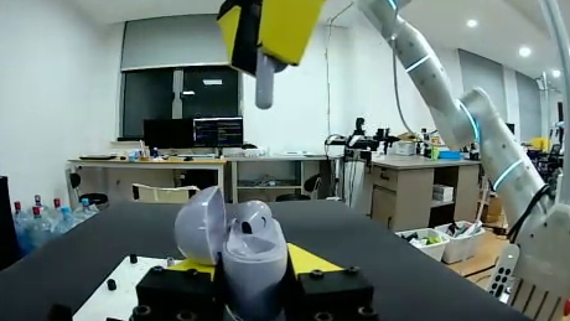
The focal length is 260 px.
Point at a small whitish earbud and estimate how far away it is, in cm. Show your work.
Position in the image: (265, 81)
Opposite edges: (268, 109), (271, 57)
Size in the image = √((271 - 268)² + (109 - 57)²) = 52 px
Real size ≈ 2.1 cm
Depth = focal length × real size / size in the image = 260 × 2.1 / 52 = 10.5 cm
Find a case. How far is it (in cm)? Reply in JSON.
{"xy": [243, 248], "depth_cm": 9.4}
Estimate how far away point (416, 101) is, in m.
2.94
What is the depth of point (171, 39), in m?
2.96
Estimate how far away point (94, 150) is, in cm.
283.2
